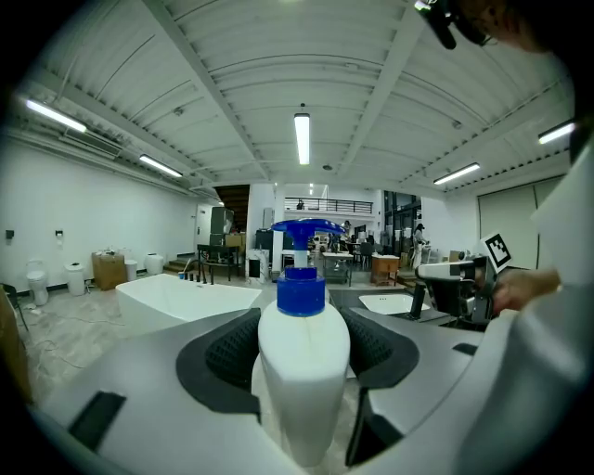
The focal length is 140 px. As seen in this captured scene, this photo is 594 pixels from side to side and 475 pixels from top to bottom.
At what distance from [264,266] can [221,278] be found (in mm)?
1245

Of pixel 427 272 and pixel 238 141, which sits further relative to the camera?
pixel 238 141

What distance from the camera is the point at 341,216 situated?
6990mm

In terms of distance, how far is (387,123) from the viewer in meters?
1.60

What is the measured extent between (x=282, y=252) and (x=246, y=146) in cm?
245.0

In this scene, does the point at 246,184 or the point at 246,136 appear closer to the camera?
the point at 246,136

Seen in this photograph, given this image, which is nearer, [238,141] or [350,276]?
[238,141]

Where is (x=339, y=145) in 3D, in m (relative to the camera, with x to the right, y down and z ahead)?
(0.753, -1.804, 2.362)

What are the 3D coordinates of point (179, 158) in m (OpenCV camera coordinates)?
(-2.704, -1.815, 2.323)

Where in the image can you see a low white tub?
(180, 302)

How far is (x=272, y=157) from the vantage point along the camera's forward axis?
2.94 meters

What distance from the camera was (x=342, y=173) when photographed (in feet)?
10.81

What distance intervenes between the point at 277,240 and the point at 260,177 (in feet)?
6.18

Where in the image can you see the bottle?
[302, 370]

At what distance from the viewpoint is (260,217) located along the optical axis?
4723mm

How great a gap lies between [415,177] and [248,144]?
422.6cm

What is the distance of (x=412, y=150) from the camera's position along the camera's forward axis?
6.811 ft

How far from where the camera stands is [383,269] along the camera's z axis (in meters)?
3.29

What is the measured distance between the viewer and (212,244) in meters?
3.96
